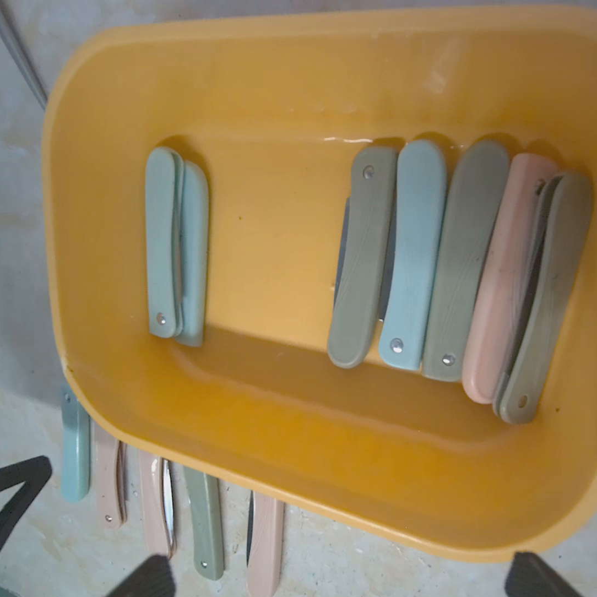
finger-to-lone teal knife near 173,247 gap	17.7 cm
